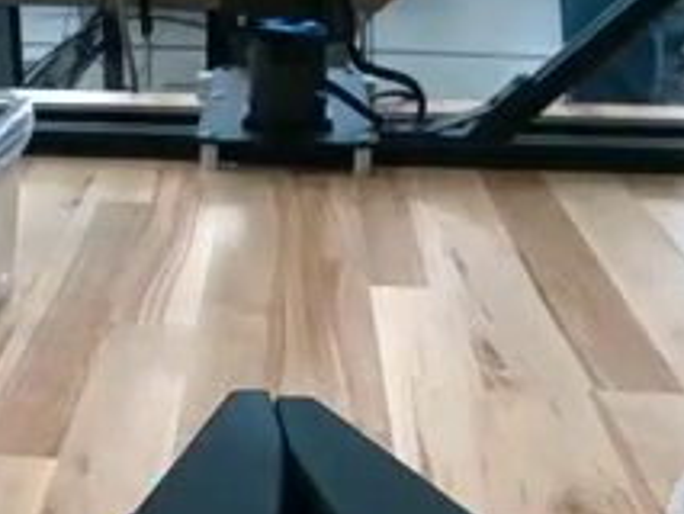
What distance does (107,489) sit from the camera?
383mm

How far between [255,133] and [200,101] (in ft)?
0.330

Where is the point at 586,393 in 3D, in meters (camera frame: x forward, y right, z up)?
(0.474, 0.105, -0.060)

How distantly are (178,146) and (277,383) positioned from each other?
1.083ft

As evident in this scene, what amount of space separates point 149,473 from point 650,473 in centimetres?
19.4

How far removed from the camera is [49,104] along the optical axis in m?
0.794

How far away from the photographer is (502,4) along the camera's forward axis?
329.9cm

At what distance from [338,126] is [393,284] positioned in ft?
0.715

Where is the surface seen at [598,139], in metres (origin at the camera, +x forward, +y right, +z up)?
(0.783, 0.181, 0.084)

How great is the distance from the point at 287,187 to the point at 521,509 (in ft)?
1.159

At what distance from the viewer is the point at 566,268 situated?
605 mm

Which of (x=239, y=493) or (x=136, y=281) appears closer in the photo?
(x=239, y=493)

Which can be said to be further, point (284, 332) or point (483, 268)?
point (483, 268)

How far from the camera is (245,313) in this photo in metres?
0.527

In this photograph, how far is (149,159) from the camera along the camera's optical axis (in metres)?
0.743

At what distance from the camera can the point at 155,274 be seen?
562 millimetres

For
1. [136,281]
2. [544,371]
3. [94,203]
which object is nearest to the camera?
[544,371]

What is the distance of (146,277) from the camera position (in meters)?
0.557

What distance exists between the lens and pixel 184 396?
44.9 cm

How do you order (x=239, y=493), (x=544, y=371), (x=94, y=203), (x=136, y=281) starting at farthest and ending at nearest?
1. (x=94, y=203)
2. (x=136, y=281)
3. (x=544, y=371)
4. (x=239, y=493)

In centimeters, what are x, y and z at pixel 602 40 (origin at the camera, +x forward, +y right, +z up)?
(75.7, 17.7, 15.1)

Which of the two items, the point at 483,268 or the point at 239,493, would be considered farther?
the point at 483,268

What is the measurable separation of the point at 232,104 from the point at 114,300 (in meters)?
0.298
